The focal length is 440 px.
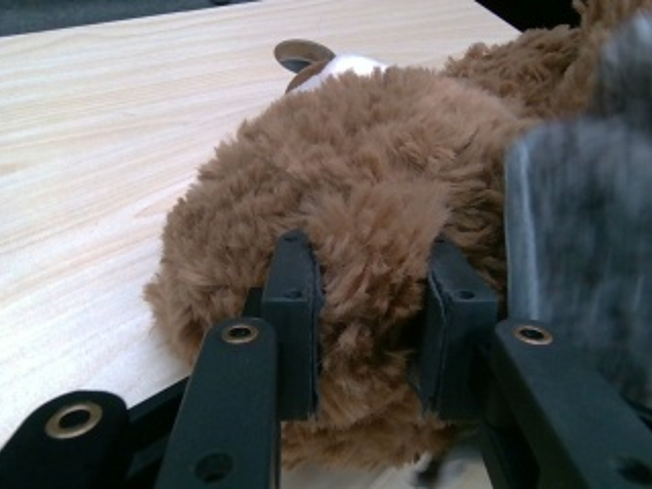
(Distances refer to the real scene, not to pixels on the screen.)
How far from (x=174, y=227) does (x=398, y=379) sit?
0.278ft

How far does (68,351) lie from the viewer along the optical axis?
0.173 metres

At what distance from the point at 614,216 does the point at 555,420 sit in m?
0.064

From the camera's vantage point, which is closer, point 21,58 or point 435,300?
point 435,300

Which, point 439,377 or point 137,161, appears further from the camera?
point 137,161

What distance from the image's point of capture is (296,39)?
1.142 feet

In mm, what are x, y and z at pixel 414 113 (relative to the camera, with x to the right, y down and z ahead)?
(24, -36, 120)

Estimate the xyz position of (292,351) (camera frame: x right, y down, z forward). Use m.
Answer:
(-0.006, 0.019, 0.078)

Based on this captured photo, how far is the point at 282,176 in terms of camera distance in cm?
11.1

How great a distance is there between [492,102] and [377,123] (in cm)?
3.7

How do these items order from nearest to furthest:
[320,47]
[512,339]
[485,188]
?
[512,339] < [485,188] < [320,47]

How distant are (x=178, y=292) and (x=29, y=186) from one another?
138mm

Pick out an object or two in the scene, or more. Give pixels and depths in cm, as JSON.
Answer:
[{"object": "teddy bear", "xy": [371, 192], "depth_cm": 9.9}]

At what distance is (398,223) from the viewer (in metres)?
0.094

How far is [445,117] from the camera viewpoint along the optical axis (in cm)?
11.7

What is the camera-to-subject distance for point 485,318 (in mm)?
78

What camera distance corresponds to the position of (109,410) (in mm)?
60

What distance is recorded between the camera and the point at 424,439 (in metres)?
0.108
